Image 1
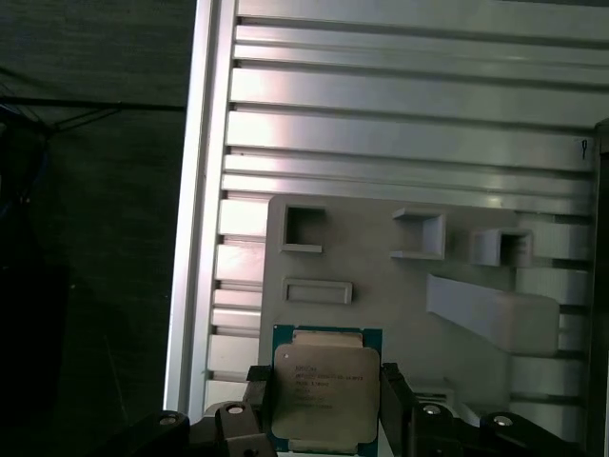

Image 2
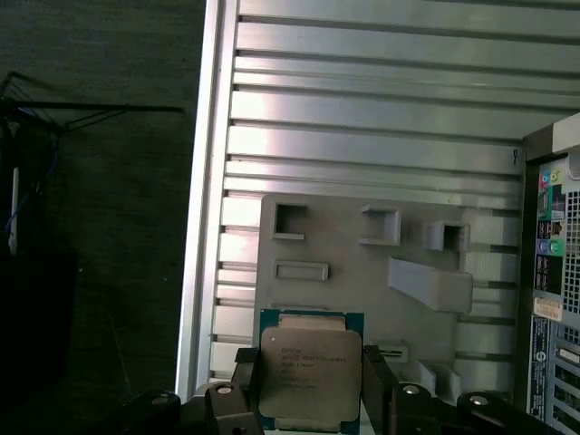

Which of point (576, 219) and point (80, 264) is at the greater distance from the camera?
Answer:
point (80, 264)
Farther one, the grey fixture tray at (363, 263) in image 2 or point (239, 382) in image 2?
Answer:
grey fixture tray at (363, 263) in image 2
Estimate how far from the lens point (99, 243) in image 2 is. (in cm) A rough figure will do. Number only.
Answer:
124
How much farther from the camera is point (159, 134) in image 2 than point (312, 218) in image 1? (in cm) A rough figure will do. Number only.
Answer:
93
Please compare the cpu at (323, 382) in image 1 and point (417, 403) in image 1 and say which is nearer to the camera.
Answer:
point (417, 403) in image 1
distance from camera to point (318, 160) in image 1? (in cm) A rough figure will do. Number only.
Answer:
34
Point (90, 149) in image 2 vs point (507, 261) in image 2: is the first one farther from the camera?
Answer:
yes
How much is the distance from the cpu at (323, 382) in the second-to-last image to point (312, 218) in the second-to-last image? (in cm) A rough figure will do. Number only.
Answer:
19
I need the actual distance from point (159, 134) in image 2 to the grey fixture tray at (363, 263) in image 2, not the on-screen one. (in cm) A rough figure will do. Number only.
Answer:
108
